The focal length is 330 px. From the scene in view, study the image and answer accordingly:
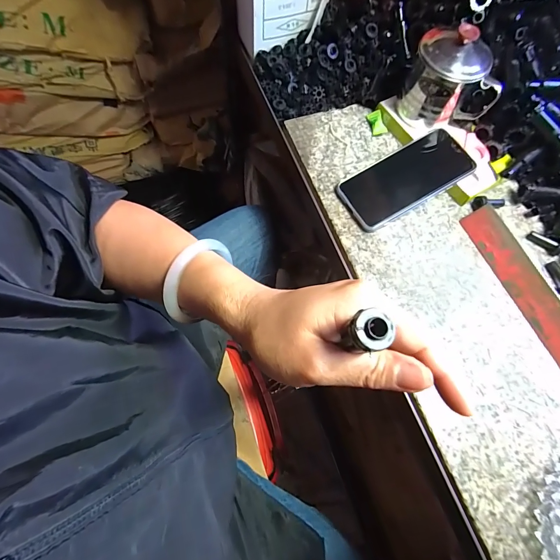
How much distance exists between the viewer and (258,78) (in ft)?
1.601

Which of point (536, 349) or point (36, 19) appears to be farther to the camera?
point (36, 19)

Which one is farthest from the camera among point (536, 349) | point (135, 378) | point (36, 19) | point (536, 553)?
point (36, 19)

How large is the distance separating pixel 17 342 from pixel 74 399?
0.163 ft

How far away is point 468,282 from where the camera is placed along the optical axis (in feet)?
1.224

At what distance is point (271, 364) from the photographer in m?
0.175

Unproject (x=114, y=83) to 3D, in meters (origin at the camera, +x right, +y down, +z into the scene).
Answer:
(-0.487, -0.577, 0.960)

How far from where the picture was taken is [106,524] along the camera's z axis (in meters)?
0.202

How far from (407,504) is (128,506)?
91.4cm

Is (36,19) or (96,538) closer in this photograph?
(96,538)

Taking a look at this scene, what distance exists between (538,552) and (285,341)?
314 mm

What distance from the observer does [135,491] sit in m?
0.231

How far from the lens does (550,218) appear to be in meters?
0.401

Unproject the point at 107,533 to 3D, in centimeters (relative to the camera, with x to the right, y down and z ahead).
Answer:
(-10.6, 15.6, 20.1)

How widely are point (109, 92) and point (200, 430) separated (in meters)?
1.045

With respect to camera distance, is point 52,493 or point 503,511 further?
point 503,511

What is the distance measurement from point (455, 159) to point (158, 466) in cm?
44.9

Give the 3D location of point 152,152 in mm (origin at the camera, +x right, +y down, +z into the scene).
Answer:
(-488, -490, 1252)

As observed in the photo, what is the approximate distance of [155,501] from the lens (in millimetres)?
250

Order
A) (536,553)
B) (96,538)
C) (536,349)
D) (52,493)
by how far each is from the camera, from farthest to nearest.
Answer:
(536,349) > (536,553) > (96,538) > (52,493)

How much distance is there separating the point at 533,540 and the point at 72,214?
1.542ft

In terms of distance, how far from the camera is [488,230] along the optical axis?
383 mm

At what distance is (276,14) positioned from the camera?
45.5 centimetres
